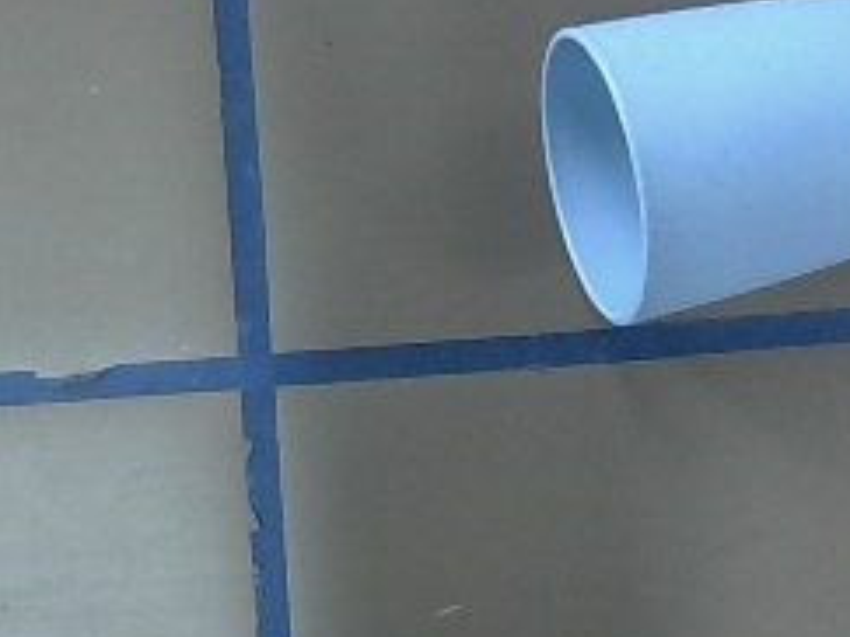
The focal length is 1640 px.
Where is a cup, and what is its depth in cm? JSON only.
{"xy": [753, 141], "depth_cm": 38.9}
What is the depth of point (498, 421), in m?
0.470
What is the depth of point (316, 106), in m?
0.463
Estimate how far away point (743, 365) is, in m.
0.467
